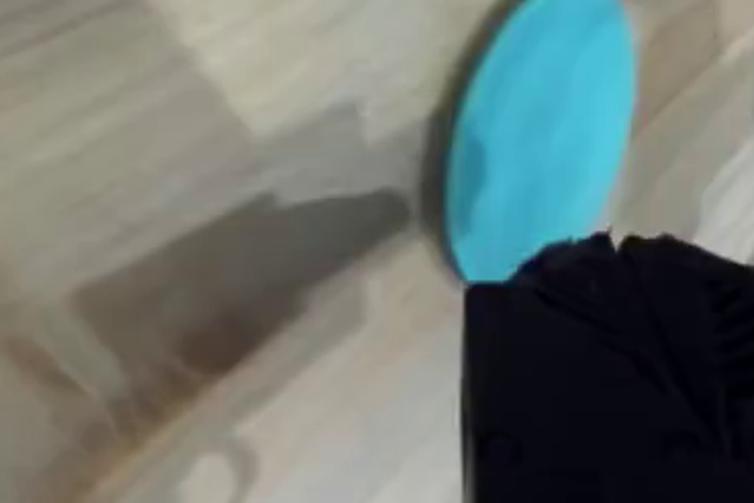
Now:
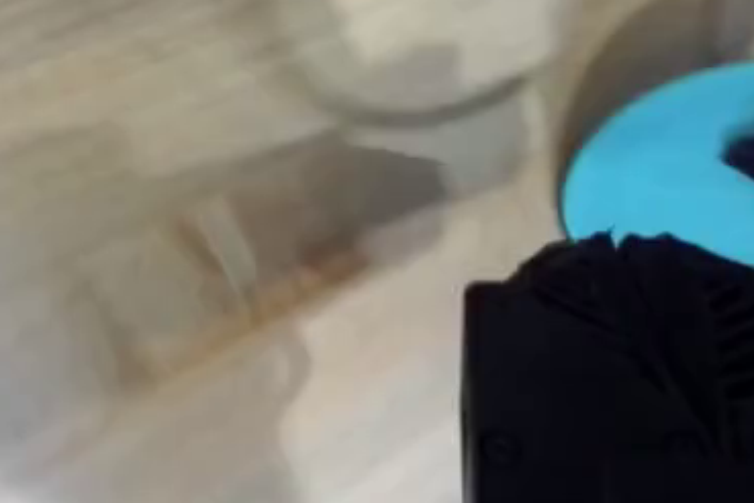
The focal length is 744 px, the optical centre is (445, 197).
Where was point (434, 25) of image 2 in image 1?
[289, 58]
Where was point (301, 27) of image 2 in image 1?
[127, 78]
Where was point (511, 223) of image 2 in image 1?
[414, 266]
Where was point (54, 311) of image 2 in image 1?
out of view
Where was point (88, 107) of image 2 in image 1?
out of view
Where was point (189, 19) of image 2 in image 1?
out of view
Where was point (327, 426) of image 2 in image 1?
out of view
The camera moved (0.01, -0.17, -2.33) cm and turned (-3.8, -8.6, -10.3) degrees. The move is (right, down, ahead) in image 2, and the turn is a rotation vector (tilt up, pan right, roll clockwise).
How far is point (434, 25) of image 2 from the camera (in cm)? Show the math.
Match in image 1: (289, 58)
Lens distortion: small
Corrected for the turn = (289, 58) rotated by (3.8, 8.6, 10.3) degrees = (432, -7)
Shift in y = -7 − 25 = -32 px
Pixels from centre = -7 − 197 = -204 px
Depth = (focal length × move down − pixels from centre × move ahead) ÷ shift = (744 × (-0.17) − (-204) × (-2.33)) ÷ (-32) = (-126.48 − 475.32) ÷ (-32) = -601.8 ÷ (-32) = 18.8 cm
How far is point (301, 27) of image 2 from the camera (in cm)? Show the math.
Match in image 1: (127, 78)
Lens distortion: small
Corrected for the turn = (127, 78) rotated by (3.8, 8.6, 10.3) degrees = (277, -10)
Shift in y = -10 − 27 = -37 px
Pixels from centre = -10 − 197 = -207 px
Depth = (focal length × move down − pixels from centre × move ahead) ÷ shift = (744 × (-0.17) − (-207) × (-2.33)) ÷ (-37) = (-126.48 − 482.31) ÷ (-37) = -608.79 ÷ (-37) = 16.5 cm
